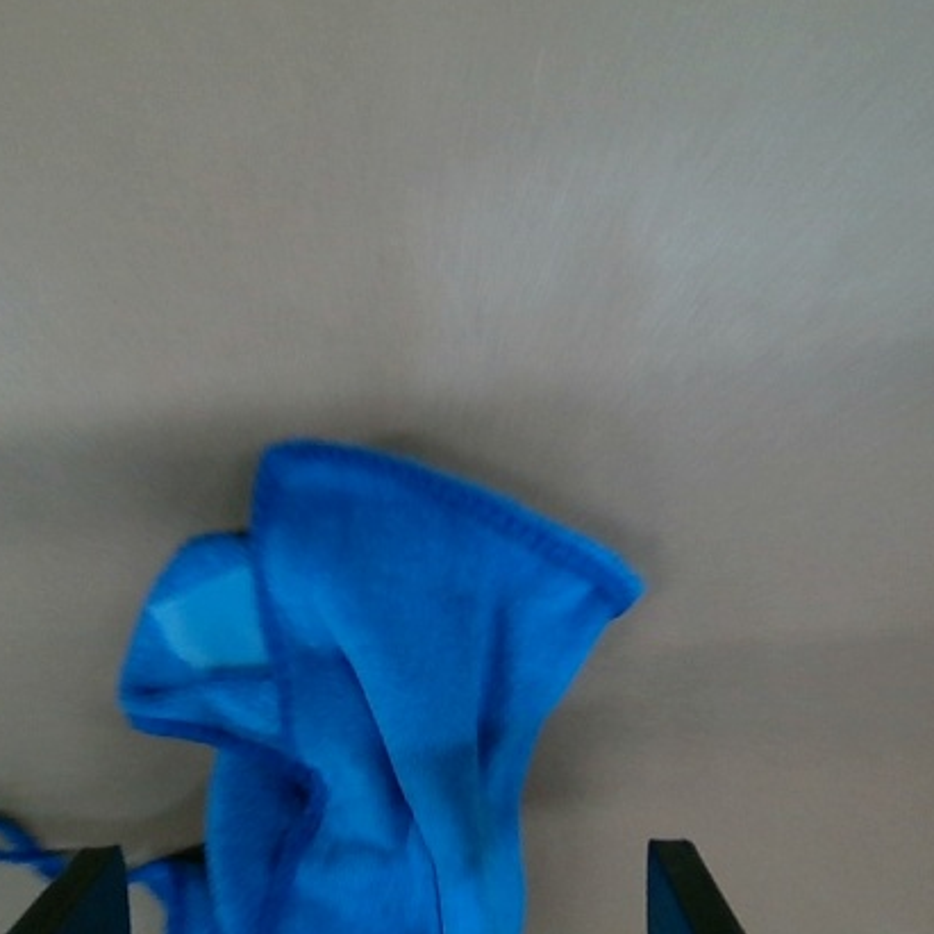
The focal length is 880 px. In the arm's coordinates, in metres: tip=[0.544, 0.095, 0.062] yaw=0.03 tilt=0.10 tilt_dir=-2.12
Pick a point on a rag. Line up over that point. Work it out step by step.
Rag: pixel (371, 762)
Where the gripper would land: (405, 775)
Error right in the image ≈ -0.009 m
Error up in the image ≈ 0.001 m
Image right, in the arm's axes = (cos(yaw), sin(yaw)) = (cos(0.03), sin(0.03)) = (1.000, 0.030)
Image up, in the arm's axes = (-sin(yaw), cos(yaw)) = (-0.030, 1.000)
Move = error right × image right + error up × image up = -0.009 × (1.000, 0.030) + 0.001 × (-0.030, 1.000) = (-0.009, 0.001) m
Goal = tip + move = (0.544, 0.095) + (-0.009, 0.001) = (0.535, 0.096) m
Length of the move = √((-0.009)² + 0.001²) = 0.009 m
Lined up to begin with (within 0.02 m)? 0.009 < 0.02, so yes
